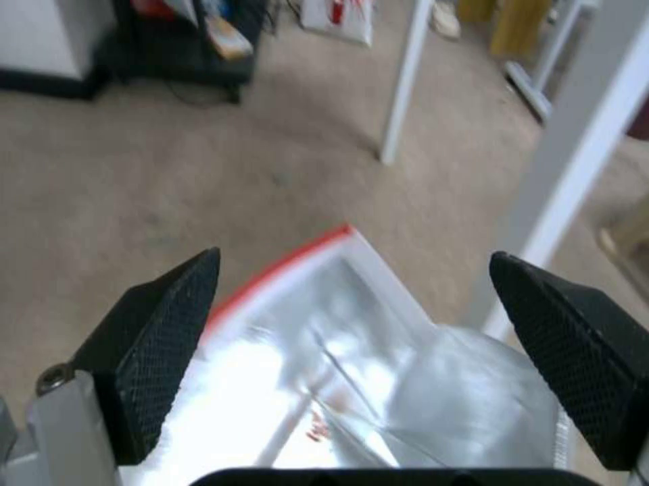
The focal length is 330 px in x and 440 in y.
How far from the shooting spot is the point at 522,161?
1.01 meters

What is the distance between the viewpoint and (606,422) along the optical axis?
7.3cm

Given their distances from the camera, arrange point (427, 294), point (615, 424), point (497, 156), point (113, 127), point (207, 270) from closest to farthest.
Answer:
point (615, 424) < point (207, 270) < point (427, 294) < point (113, 127) < point (497, 156)

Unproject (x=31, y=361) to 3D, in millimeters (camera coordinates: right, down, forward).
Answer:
(-432, 128, 474)

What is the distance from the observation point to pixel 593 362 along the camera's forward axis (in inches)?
2.98

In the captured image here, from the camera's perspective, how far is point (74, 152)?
2.449 ft

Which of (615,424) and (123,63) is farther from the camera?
(123,63)

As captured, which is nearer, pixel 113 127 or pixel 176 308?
pixel 176 308

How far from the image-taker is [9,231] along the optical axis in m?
0.60

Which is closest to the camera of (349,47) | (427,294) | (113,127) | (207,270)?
(207,270)

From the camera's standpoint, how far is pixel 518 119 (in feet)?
3.88

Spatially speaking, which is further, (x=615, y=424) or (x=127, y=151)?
(x=127, y=151)

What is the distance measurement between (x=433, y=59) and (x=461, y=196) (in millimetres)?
745

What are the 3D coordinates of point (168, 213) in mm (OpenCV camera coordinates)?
(-333, -49, 685)

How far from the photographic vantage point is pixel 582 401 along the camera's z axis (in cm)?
8.0

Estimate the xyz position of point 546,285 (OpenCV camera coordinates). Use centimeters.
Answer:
(6.3, 0.9, 9.4)

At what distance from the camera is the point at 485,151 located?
3.320ft

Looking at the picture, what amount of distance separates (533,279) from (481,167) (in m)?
0.96

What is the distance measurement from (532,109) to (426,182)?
2.309 feet

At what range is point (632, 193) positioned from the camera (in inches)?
37.04

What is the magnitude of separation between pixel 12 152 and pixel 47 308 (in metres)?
0.38

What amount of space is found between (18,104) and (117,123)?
9.44 inches

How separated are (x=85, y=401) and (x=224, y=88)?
103.8 cm
